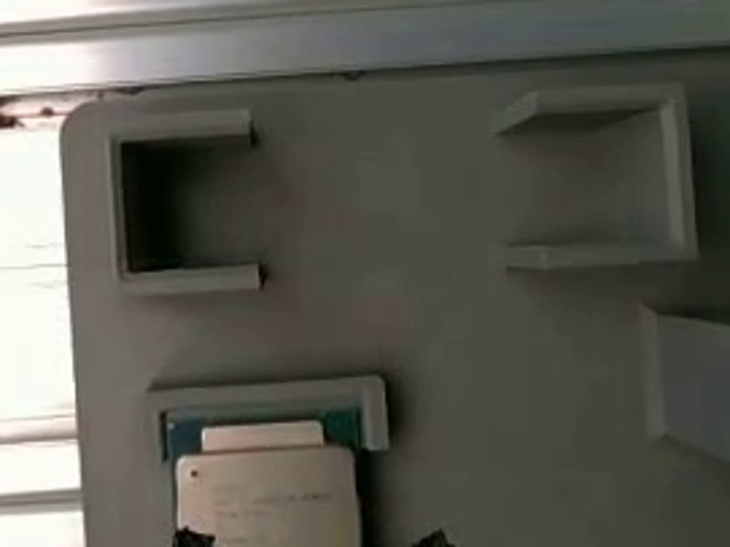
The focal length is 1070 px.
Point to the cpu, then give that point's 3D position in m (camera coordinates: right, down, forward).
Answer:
(270, 529), at (-0.022, 0.059, 0.250)

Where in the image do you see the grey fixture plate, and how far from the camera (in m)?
(486, 346), 0.270 m

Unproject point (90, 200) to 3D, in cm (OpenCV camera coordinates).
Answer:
(-6.8, -1.8, 26.0)

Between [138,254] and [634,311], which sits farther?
[634,311]

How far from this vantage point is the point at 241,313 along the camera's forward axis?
26.4cm

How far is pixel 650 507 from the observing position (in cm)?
27.6

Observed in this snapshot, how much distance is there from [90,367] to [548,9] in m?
0.147

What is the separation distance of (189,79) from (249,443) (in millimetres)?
92

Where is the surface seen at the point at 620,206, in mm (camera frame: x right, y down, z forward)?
(61, -16, 263)

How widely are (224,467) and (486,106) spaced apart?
4.28 inches

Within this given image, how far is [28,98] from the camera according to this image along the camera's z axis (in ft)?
0.866

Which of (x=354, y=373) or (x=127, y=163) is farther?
(x=354, y=373)

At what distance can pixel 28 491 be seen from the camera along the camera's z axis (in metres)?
0.267

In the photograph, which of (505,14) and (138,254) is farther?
(505,14)

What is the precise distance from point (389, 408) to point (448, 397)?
0.59 inches

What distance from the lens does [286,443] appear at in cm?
25.2

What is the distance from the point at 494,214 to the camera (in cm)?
26.9

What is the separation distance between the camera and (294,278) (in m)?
0.265

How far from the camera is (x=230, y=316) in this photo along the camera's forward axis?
0.866 feet
